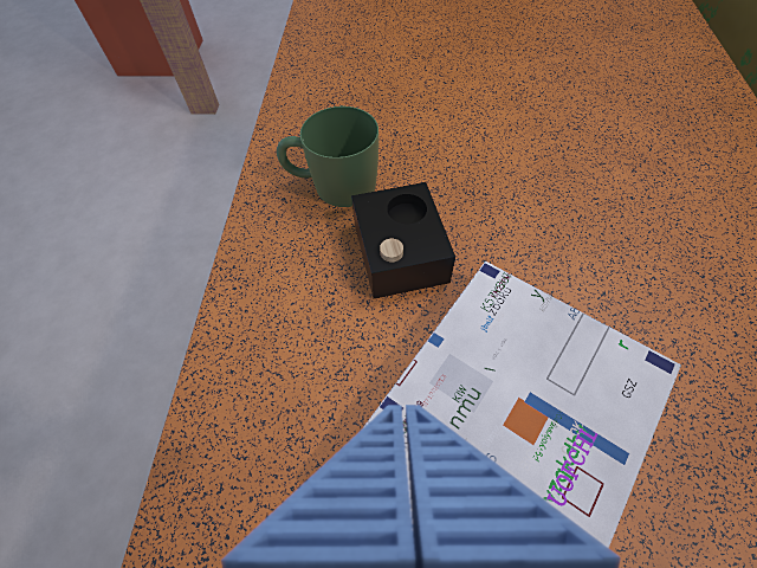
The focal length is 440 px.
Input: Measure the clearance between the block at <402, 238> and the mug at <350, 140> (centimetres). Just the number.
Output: 2.0
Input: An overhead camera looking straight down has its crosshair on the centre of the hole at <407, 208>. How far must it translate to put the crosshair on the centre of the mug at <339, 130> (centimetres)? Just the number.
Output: 9.6
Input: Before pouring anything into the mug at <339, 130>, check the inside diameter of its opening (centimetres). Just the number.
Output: 7.2
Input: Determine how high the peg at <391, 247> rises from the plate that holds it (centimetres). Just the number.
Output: 0.7
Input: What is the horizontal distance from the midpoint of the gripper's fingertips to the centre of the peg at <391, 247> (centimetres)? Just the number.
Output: 19.1
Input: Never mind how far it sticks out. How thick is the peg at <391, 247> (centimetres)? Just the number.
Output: 1.9
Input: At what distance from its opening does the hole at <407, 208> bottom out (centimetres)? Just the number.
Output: 1.3
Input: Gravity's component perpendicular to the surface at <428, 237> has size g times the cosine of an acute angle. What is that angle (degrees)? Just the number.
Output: 0
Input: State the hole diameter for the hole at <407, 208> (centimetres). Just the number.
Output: 3.6
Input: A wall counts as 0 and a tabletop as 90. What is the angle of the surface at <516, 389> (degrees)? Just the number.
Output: 90
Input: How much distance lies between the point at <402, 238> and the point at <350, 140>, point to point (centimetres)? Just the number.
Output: 15.0
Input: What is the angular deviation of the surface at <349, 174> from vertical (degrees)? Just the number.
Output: 3
